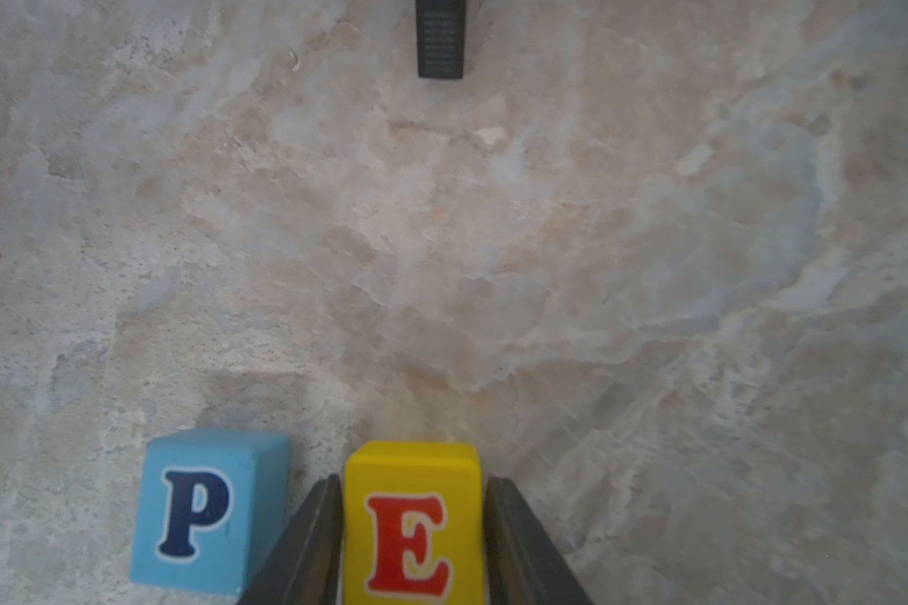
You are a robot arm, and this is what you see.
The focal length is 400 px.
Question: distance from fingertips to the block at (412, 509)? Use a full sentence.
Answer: The block at (412, 509) sits 0.6 inches from the gripper's fingertips.

